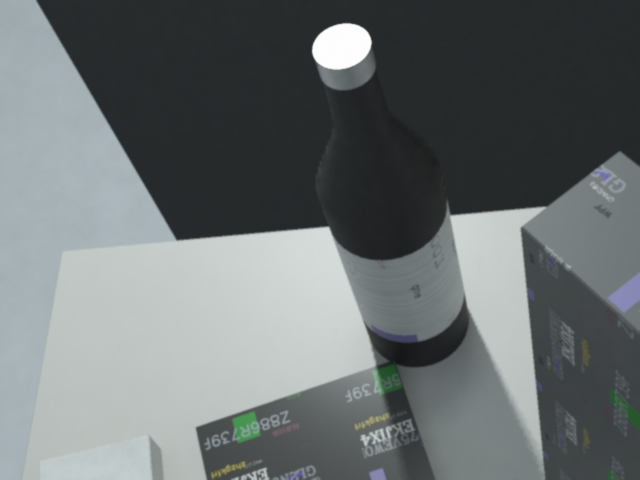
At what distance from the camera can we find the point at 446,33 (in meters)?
0.96

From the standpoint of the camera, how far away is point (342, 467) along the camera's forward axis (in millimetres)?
753

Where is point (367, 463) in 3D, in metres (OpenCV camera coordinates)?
(0.033, 0.153, 0.751)

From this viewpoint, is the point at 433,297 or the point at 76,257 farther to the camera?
the point at 76,257

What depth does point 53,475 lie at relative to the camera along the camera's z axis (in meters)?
0.77

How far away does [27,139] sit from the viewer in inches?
84.81

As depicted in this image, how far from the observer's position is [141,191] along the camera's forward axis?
202.4 cm

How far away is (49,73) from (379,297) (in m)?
1.68

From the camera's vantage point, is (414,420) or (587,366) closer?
(587,366)

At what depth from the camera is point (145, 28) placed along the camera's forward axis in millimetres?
962

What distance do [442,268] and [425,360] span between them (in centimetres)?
10.5

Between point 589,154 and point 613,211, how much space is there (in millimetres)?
653

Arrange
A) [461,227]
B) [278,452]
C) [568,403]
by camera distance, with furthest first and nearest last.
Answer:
[461,227], [278,452], [568,403]

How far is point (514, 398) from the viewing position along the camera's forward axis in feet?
2.51

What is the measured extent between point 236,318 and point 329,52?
33.0cm

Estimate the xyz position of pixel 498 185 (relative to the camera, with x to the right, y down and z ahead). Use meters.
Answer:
(0.187, -0.057, 1.147)

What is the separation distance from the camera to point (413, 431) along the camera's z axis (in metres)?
0.76

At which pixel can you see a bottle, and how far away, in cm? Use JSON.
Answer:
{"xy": [387, 211], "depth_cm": 63.3}
